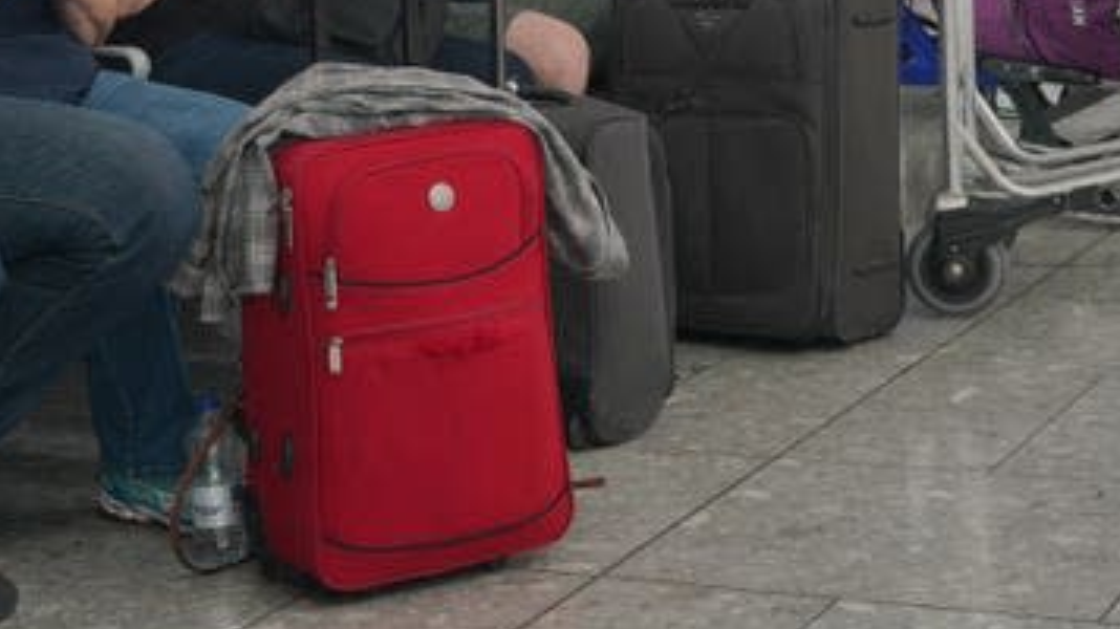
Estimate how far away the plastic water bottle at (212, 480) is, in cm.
296.1
